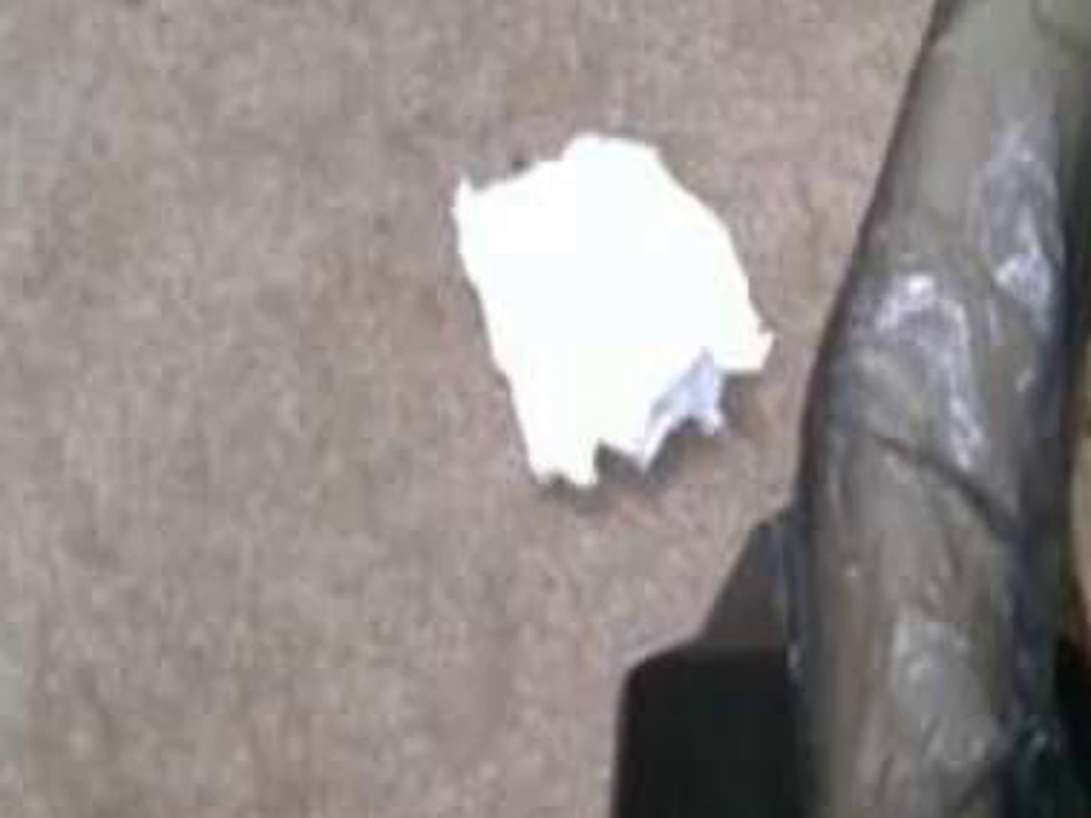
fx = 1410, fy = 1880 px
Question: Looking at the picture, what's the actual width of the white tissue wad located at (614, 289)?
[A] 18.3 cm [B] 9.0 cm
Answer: [B]

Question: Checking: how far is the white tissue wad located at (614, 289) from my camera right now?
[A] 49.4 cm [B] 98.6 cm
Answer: [A]

